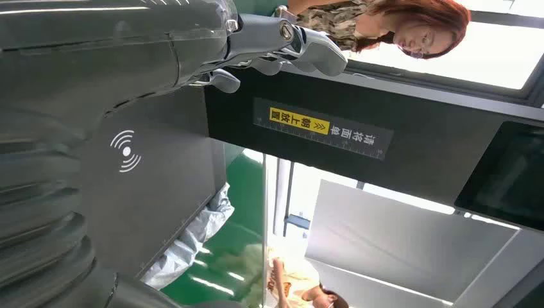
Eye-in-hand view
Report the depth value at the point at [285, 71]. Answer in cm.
35.9 centimetres.

